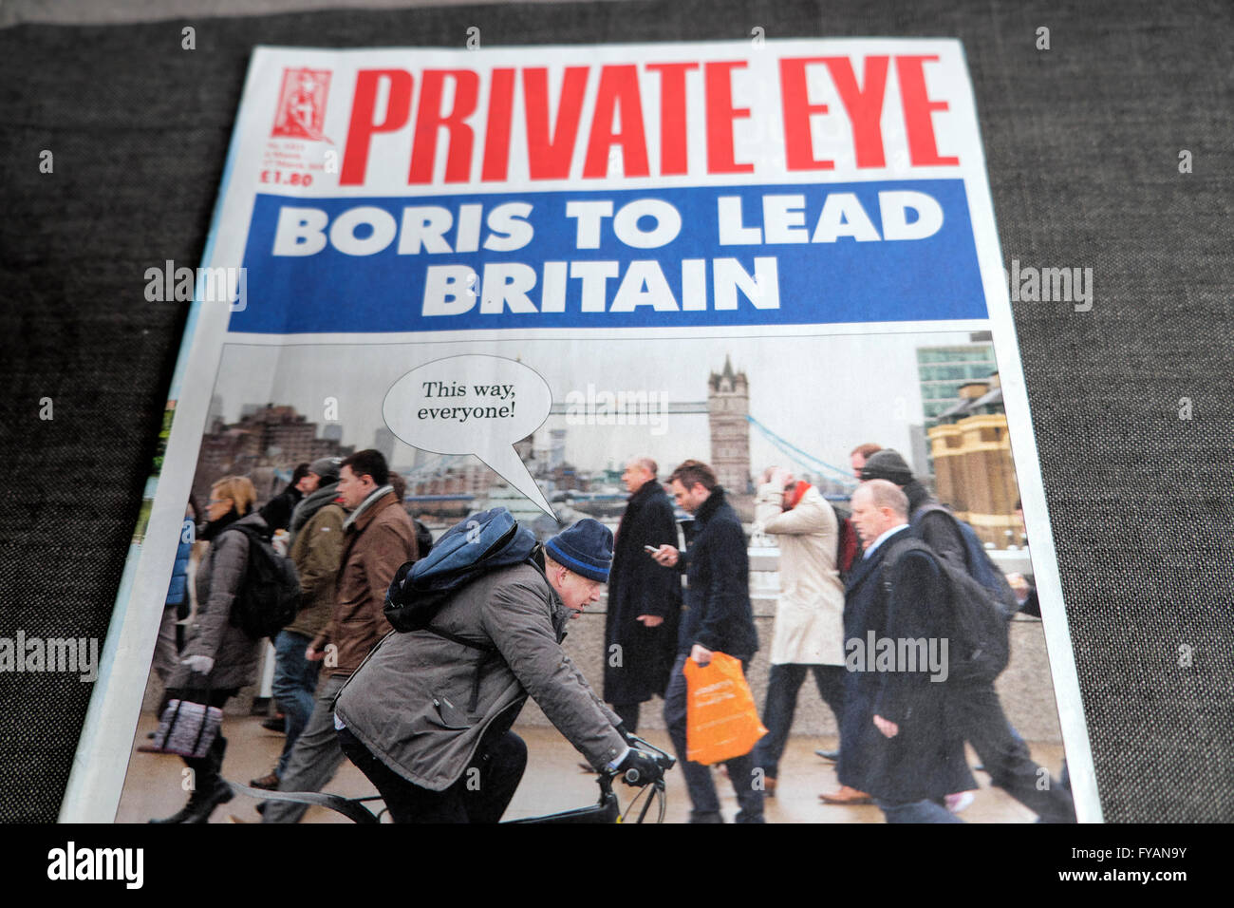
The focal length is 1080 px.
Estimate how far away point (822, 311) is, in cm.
27.3
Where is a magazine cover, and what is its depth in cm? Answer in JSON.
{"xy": [603, 457], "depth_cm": 25.8}
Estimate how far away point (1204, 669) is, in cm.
23.8
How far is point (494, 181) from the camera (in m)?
0.298
